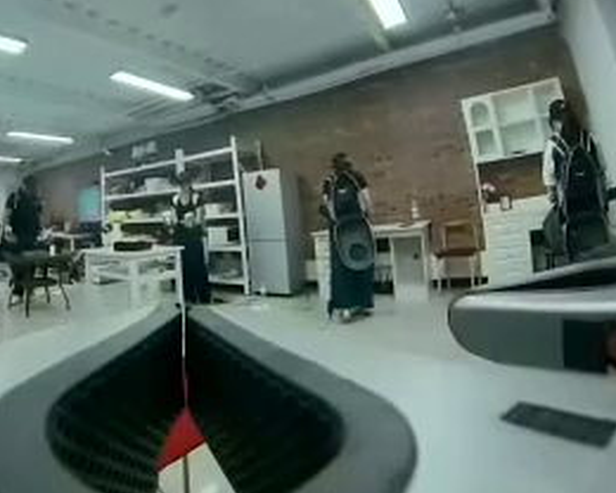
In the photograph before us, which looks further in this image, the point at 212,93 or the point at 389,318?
the point at 212,93

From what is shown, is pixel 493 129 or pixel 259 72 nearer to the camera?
pixel 493 129

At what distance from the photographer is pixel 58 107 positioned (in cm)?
370.7

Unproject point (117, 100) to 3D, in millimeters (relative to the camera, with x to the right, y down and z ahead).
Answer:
(-2776, -2097, 4451)

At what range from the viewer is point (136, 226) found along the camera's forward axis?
17.668ft

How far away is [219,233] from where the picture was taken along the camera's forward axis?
185.41 inches

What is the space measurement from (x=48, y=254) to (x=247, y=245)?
2.448 m

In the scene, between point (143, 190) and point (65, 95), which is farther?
point (143, 190)

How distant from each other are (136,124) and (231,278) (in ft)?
9.507

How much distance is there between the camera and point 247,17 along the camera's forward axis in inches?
118.22

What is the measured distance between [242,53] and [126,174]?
2798 mm

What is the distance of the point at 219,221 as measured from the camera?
4867 millimetres

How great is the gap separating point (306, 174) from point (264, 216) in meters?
0.857

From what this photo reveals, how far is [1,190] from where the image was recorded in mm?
4301

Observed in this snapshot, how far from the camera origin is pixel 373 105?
14.048 feet

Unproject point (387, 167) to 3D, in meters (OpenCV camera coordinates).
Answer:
(0.965, -0.901, 4.355)

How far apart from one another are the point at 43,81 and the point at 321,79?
141.58 inches

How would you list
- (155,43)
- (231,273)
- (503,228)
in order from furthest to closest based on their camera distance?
1. (231,273)
2. (503,228)
3. (155,43)

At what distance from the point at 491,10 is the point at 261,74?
10.058 ft

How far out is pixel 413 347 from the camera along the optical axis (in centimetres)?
282.4

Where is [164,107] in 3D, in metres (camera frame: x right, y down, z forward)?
(-2.098, -2.046, 4.779)

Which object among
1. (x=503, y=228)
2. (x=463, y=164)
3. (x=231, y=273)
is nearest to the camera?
(x=503, y=228)

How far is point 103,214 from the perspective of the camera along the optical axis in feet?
17.039
